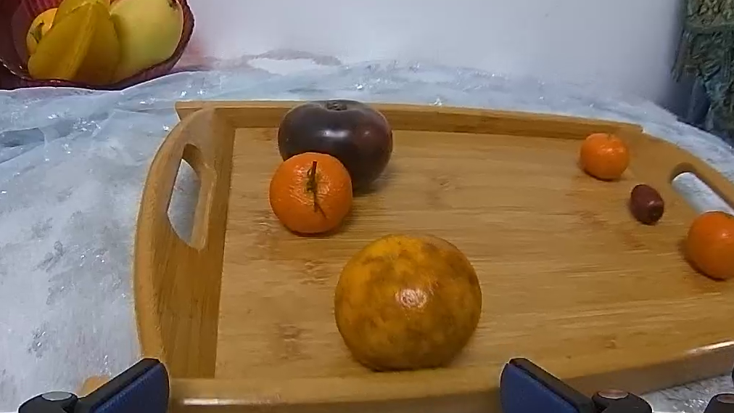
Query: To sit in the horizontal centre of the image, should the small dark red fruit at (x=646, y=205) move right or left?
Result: left
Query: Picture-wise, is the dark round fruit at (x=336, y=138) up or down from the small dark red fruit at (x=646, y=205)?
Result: up
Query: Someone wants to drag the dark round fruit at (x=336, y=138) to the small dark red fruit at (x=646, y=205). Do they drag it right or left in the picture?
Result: right
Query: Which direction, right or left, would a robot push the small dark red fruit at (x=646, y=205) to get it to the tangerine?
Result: left
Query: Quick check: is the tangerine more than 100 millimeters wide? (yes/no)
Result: No
